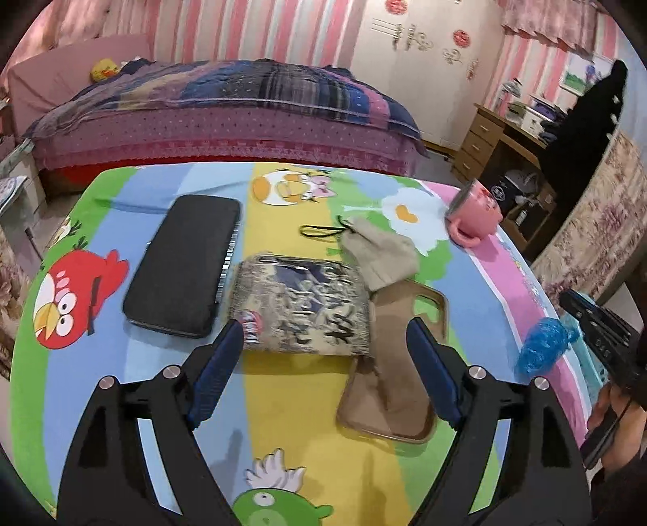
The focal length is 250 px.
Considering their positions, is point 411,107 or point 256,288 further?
point 411,107

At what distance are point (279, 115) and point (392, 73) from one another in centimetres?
170.6

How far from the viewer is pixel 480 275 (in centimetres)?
27.7

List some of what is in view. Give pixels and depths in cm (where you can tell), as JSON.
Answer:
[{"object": "black case", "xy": [184, 265], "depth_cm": 18.4}, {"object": "brown phone case", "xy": [398, 364], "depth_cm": 17.7}, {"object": "printed wrapper", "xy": [301, 304], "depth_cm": 17.5}, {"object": "small blue wad", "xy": [546, 344]}]

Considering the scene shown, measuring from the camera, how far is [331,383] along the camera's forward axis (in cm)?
16.1

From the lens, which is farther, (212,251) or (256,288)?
(212,251)

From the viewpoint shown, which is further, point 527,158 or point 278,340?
point 527,158

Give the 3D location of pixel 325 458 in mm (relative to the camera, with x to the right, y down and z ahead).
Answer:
(1, 129, 123)

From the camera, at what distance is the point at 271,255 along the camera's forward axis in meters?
0.196

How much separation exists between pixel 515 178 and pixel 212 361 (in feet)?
7.290

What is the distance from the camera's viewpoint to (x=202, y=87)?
2.371ft

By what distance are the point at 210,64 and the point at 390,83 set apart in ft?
5.223

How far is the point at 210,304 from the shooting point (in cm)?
17.0

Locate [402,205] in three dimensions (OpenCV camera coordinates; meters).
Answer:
(0.113, -0.074, 0.338)

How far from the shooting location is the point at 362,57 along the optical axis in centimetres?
165.5

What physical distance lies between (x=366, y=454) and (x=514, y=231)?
186.7 centimetres

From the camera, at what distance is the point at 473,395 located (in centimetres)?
5.9

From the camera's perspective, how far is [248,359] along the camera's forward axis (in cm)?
16.1
